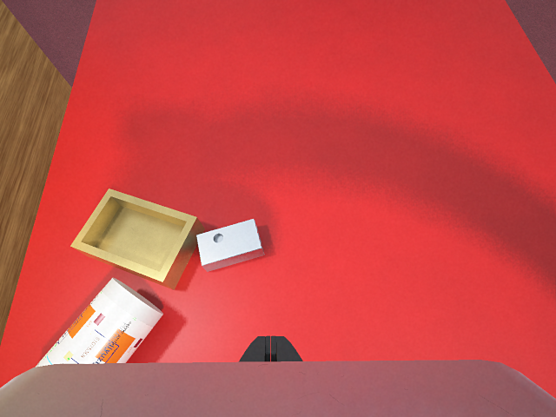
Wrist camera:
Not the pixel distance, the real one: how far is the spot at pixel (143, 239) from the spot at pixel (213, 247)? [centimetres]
9.2cm
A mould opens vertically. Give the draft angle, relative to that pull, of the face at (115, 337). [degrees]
46°
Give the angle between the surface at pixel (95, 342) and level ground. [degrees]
23°
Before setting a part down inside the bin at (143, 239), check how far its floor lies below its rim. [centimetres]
2.4cm
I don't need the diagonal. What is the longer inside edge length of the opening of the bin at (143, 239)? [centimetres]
10.5cm
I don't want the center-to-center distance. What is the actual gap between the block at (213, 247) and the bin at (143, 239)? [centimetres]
0.4cm
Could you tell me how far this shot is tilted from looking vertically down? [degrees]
28°
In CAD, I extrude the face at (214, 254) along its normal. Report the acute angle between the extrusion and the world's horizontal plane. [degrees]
90°
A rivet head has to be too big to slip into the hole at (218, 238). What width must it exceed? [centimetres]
1.1cm
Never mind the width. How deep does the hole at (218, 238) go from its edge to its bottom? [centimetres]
0.6cm
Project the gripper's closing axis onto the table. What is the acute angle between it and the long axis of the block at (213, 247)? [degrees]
15°
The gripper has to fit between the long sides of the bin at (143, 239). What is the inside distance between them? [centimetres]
6.2cm
